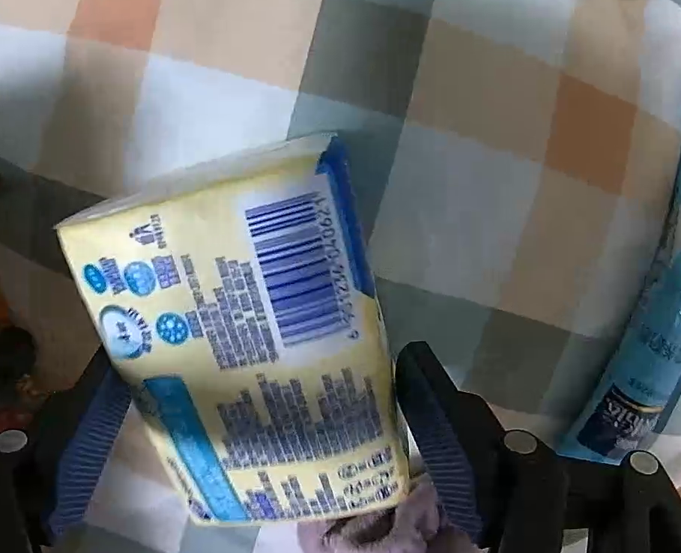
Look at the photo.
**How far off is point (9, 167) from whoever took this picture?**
about 4.3 inches

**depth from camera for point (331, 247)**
about 3.5 inches

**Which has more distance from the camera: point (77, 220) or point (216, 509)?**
point (216, 509)

